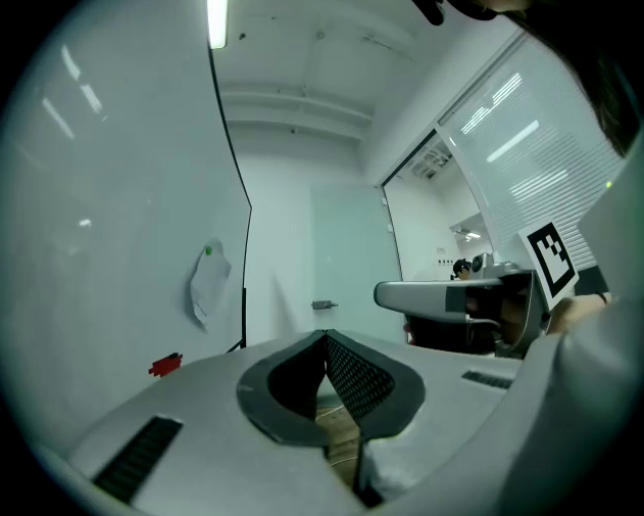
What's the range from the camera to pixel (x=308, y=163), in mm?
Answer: 1864 mm
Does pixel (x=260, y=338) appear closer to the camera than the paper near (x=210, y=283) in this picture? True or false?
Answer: false
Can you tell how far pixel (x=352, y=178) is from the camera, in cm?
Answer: 198.2 cm
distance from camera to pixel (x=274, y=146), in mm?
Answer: 1816 mm
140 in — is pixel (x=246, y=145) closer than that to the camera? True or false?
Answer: true
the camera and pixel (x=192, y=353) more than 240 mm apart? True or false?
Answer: true
